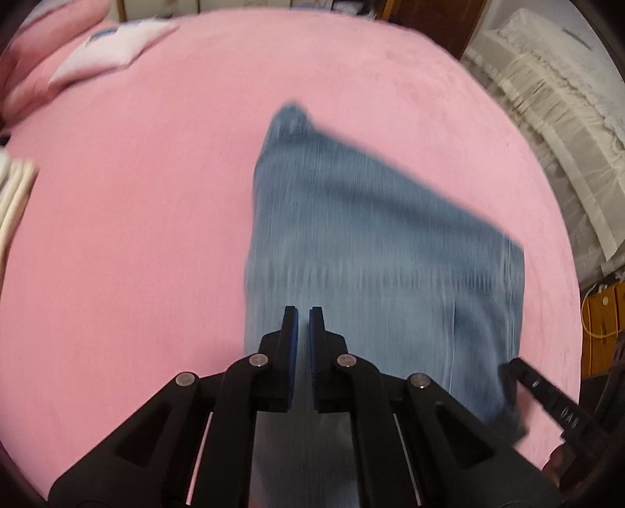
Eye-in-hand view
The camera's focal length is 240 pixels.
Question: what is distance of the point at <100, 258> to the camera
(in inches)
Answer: Approximately 7.2 in.

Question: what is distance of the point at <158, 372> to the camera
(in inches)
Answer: Approximately 6.2 in.

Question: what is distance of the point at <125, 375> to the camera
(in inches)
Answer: Approximately 5.9 in.

